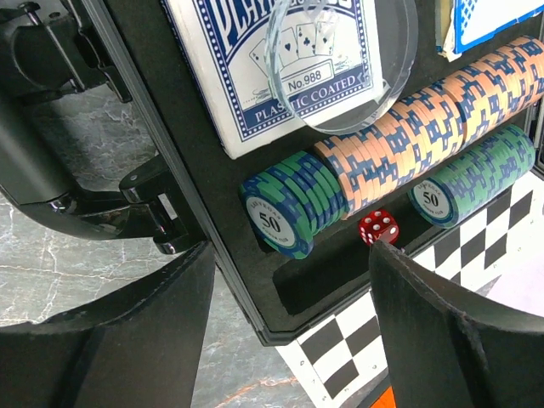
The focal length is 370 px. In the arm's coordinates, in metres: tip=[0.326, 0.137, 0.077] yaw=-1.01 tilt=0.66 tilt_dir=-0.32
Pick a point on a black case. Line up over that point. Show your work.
Black case: at (288, 291)
Going straight down, the gripper lands at: (291, 246)
Offset right in the image: about 0.017 m
Offset up in the image: about -0.058 m
Image right, in the arm's axes = (cos(yaw), sin(yaw)) = (cos(-1.01), sin(-1.01)) = (0.532, -0.847)
Image up, in the arm's axes = (-sin(yaw), cos(yaw)) = (0.847, 0.532)
Move = offset right * image right + offset up * image up = 0.017 * (0.532, -0.847) + (-0.058) * (0.847, 0.532) = (-0.040, -0.045) m
Target = tip + move = (0.326, 0.137) + (-0.040, -0.045) = (0.286, 0.092) m
Length of the move = sqrt((-0.040)^2 + (-0.045)^2) = 0.060 m
Lined up before the move (within 0.02 m)? 0.060 >= 0.02, so no
